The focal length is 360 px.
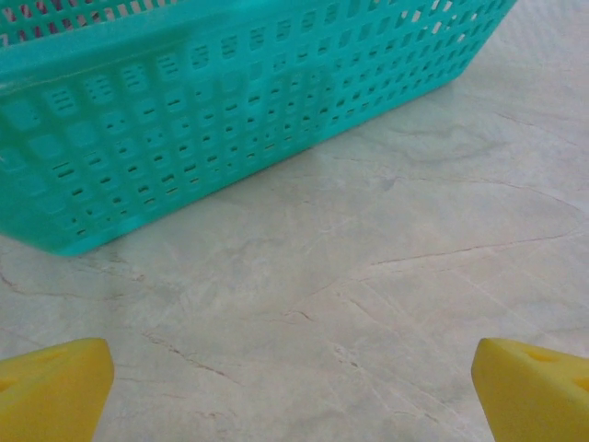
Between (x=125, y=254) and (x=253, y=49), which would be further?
(x=125, y=254)

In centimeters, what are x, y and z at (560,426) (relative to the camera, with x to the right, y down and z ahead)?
(5.0, 3.7, 6.5)

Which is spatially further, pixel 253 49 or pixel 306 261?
pixel 306 261

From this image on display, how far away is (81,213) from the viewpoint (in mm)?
139

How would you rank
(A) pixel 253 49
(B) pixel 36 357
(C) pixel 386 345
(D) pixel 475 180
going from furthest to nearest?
(D) pixel 475 180, (C) pixel 386 345, (A) pixel 253 49, (B) pixel 36 357

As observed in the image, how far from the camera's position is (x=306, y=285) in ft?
0.530

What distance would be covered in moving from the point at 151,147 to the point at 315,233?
0.086m

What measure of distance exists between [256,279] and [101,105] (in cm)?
9.4

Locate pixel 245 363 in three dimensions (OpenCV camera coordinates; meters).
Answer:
(-0.017, 0.055, 0.142)

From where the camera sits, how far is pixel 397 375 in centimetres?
13.9

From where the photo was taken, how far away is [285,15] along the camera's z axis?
0.108 metres

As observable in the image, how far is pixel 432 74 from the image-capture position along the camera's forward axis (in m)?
0.219

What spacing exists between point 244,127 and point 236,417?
0.368ft

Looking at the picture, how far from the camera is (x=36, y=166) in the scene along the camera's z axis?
0.106 metres

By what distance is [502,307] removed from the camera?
0.508 ft

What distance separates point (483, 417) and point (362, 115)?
0.159 metres

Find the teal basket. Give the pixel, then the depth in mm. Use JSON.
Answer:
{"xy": [230, 110], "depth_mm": 135}

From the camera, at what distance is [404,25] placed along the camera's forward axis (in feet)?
0.501
